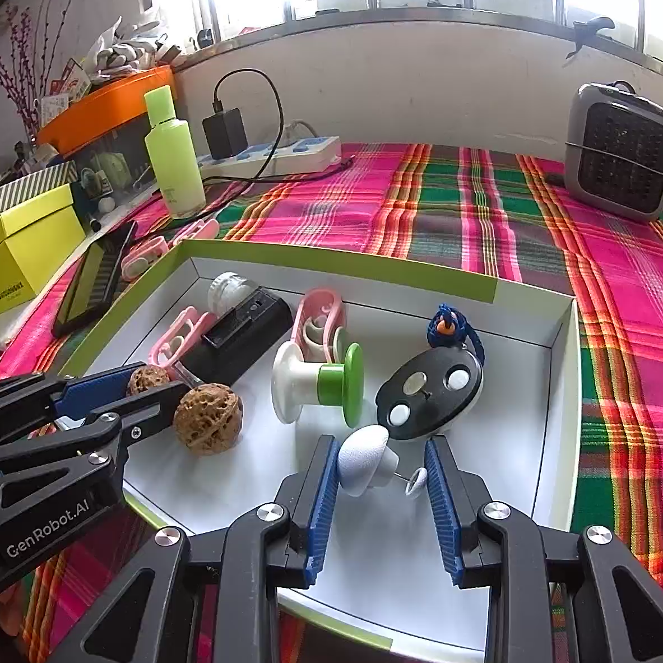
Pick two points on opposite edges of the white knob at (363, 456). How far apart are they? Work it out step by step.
Physical size ≈ 2.0 cm
Edge pixels: (353, 432), (376, 486)
Apparent size = sqrt((376 - 353)^2 + (486 - 432)^2) = 59 px
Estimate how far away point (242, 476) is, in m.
0.132
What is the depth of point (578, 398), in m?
0.104
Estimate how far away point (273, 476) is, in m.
0.131
